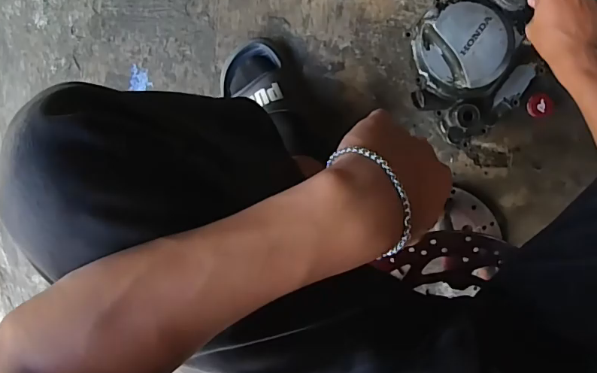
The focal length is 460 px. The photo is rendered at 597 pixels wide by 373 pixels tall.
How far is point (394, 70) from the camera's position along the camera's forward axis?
0.633 m

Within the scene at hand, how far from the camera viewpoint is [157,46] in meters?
0.681

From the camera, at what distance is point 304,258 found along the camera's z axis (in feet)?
0.792

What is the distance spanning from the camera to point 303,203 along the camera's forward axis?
24.4cm

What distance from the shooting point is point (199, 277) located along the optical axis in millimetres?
236

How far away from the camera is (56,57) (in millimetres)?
708

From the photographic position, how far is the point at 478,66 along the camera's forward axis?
1.767 ft

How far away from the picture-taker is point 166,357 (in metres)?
0.239

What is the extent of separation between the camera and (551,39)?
388mm
